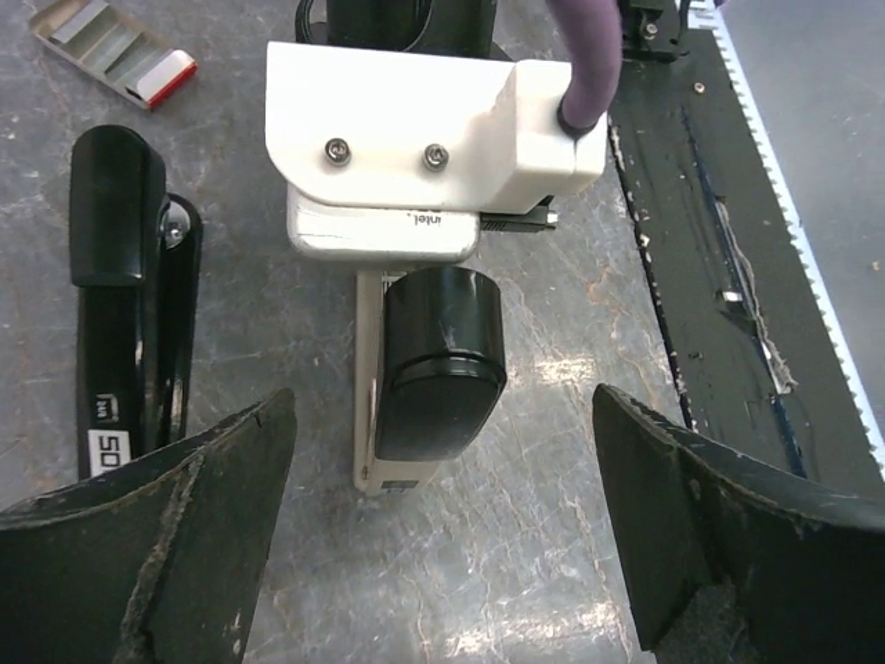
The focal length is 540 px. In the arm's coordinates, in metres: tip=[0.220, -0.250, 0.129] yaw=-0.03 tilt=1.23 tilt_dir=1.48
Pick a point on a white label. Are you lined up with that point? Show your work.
White label: at (108, 446)
Where the gripper would land, going straight down: (442, 404)
Gap right in the image ≈ -0.115 m
Gap up in the image ≈ -0.002 m
Image right, in the arm's axes = (cos(yaw), sin(yaw)) = (cos(-0.03), sin(-0.03)) = (1.000, -0.030)
Image up, in the arm's axes = (-sin(yaw), cos(yaw)) = (0.030, 1.000)
Move = gap right * image right + gap up * image up = -0.115 * (1.000, -0.030) + (-0.002) * (0.030, 1.000) = (-0.115, 0.001) m
Goal = tip + move = (0.220, -0.250) + (-0.115, 0.001) = (0.105, -0.249) m
Distance to move = sqrt((-0.115)^2 + 0.001^2) = 0.115 m
Lined up (within 0.02 m)? 0.115 >= 0.02, so no
